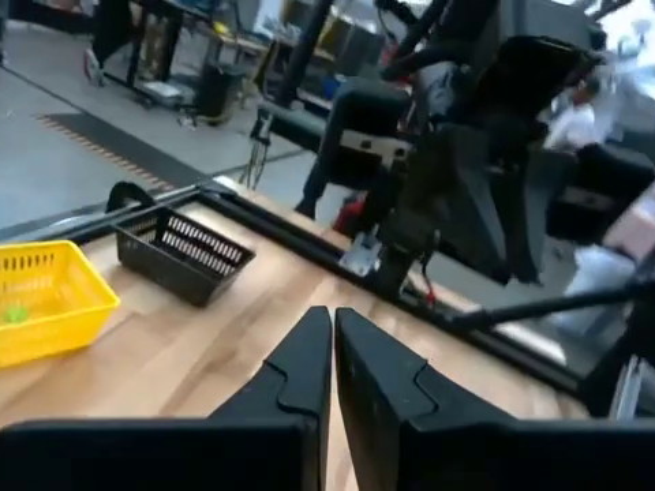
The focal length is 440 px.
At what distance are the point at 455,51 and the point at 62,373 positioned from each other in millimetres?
398

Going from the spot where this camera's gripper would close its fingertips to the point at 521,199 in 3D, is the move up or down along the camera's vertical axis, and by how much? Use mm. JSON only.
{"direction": "up", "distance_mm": 43}

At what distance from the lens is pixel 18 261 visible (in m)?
0.40

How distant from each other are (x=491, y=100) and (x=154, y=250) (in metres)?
0.40

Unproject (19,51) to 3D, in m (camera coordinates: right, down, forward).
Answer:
(-3.085, -1.952, 4.174)

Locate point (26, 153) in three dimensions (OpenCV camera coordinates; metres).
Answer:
(-1.802, -0.552, 2.497)

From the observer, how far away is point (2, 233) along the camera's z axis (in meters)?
1.80

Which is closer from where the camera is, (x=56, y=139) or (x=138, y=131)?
(x=56, y=139)

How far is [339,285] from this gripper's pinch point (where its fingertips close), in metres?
0.62

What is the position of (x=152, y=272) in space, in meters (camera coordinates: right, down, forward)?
(-0.214, 0.032, 0.522)

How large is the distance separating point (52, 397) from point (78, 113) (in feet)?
12.16

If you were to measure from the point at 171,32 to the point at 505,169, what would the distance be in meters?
4.83

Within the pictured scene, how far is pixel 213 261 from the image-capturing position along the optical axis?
603mm

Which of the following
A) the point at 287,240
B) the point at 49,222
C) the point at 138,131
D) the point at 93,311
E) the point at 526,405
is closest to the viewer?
the point at 93,311

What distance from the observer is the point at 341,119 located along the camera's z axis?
0.23 m

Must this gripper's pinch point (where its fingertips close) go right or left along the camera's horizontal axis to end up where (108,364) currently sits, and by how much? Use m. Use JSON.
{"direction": "left", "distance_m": 0.208}

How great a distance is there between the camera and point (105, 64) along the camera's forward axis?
14.445ft

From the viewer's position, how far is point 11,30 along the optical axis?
4.67 m

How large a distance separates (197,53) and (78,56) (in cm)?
140.6

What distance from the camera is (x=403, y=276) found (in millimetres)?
746

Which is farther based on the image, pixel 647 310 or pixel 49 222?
pixel 49 222

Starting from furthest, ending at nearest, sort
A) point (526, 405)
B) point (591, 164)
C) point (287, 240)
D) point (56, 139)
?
point (56, 139) > point (287, 240) > point (526, 405) > point (591, 164)

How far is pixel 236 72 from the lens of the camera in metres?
4.52

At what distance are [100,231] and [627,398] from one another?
76.4 centimetres

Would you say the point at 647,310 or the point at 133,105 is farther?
the point at 133,105

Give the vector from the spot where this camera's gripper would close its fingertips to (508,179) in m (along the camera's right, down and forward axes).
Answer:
(0.096, -0.056, 0.137)

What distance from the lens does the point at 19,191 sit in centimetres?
212.3
